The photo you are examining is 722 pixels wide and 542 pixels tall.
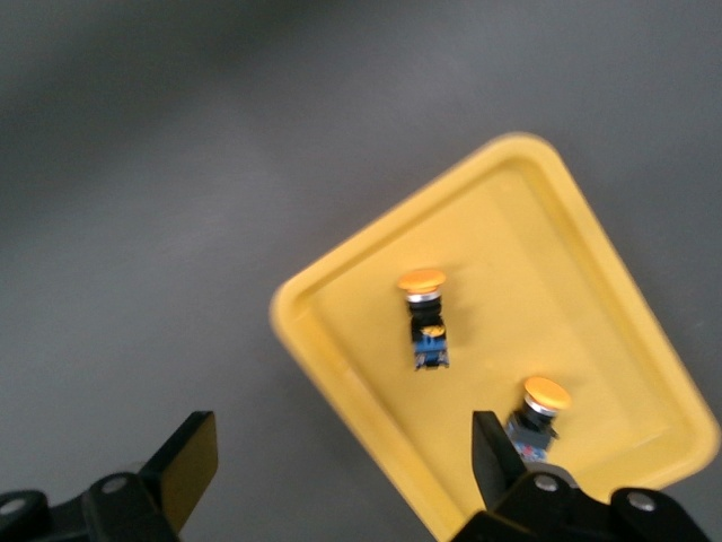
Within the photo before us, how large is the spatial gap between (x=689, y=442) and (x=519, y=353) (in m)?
0.16

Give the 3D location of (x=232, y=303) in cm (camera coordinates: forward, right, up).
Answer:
(42.1, -12.6, -2.9)

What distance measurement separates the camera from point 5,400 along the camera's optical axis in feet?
1.54

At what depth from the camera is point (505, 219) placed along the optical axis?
37.6cm

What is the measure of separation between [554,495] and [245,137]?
0.36m

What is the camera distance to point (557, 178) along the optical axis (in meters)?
0.34

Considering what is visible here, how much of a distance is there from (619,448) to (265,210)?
1.309 ft

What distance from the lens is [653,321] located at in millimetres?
356

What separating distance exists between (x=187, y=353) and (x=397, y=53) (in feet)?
1.12

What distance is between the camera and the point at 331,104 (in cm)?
36.8

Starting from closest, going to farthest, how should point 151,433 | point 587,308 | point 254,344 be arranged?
point 587,308, point 254,344, point 151,433

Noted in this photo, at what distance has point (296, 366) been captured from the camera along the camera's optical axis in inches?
16.87

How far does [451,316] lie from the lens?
40.1cm

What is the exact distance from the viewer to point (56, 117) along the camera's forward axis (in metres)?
0.39

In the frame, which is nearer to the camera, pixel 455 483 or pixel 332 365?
pixel 332 365

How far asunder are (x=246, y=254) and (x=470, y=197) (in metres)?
0.21

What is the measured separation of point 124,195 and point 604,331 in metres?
0.46

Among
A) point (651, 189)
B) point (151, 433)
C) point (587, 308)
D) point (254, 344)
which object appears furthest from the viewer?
point (151, 433)

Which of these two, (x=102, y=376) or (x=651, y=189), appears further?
(x=102, y=376)

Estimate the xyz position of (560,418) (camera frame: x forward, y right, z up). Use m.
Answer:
(0.411, 0.186, -0.138)

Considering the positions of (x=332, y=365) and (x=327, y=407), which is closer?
(x=332, y=365)

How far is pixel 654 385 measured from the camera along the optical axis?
0.39 meters

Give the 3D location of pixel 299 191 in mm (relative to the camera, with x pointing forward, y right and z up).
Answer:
(388, -57, 72)
